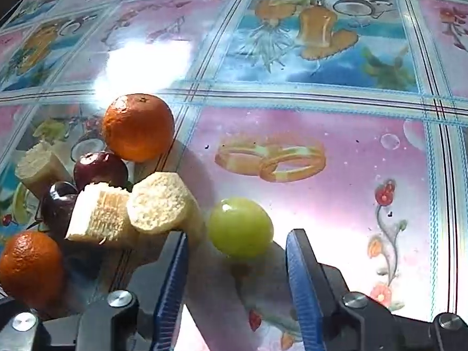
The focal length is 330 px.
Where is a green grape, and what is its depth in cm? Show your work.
Location: (240, 228)
Edges: (208, 228), (273, 228)
Apparent size = 273 - 208 = 65 px
True size ≈ 2.5 cm
Depth = focal length × true size / apparent size = 330 × 2.5 / 65 = 12.7 cm
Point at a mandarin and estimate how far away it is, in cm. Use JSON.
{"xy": [137, 121], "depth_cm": 14.7}
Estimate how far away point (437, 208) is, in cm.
12.3
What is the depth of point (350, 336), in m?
0.067
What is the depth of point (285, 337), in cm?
10.9
